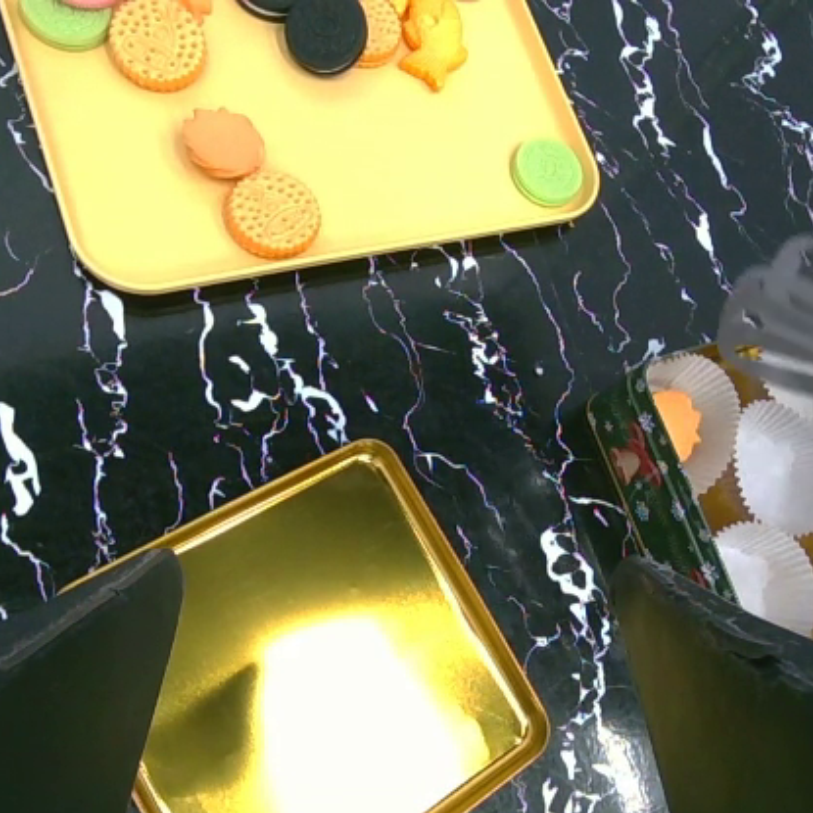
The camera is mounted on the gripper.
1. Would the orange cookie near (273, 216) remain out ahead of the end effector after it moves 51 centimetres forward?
No.
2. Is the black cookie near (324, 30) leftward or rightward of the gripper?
left
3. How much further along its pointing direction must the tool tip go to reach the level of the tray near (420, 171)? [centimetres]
33.6
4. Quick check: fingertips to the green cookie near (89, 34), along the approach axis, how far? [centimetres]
34.4
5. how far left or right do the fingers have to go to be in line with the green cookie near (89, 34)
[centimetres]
16.5 to the left
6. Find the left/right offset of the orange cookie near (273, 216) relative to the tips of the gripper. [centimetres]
6.9 to the left
